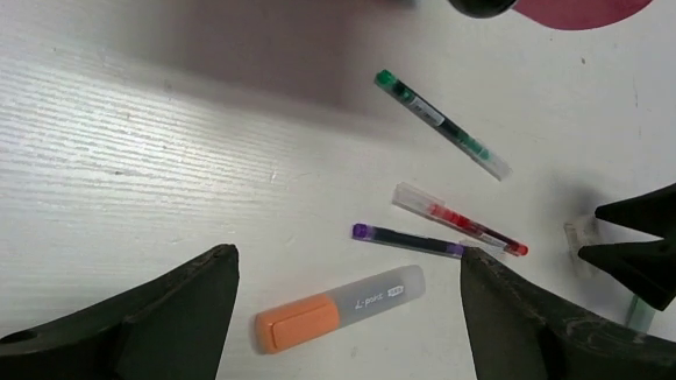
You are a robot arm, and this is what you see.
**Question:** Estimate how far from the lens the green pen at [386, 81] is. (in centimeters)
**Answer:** 31.2 cm.

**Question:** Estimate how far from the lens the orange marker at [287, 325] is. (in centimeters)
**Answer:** 25.2 cm.

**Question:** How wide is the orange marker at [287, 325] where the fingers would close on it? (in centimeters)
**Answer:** 2.2 cm.

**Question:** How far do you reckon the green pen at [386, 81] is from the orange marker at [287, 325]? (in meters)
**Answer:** 0.173 m.

